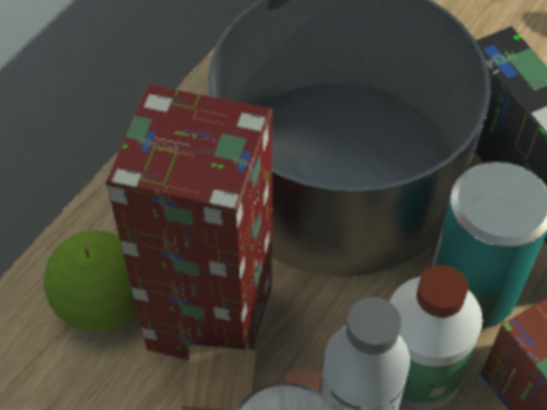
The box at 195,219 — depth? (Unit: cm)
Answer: About 54.8 cm from the camera.
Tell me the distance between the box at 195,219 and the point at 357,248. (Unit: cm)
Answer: roughly 19.7 cm
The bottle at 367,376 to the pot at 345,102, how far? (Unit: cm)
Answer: 33.2 cm or so.
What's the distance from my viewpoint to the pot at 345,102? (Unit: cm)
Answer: Its depth is about 84.1 cm.
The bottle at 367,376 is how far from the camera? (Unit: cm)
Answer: 56.5 cm.
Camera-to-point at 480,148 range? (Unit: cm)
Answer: Approximately 80.4 cm.
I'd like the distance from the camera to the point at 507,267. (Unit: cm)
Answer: The camera is 64.5 cm from the point at 507,267.
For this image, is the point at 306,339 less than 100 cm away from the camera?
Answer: Yes.
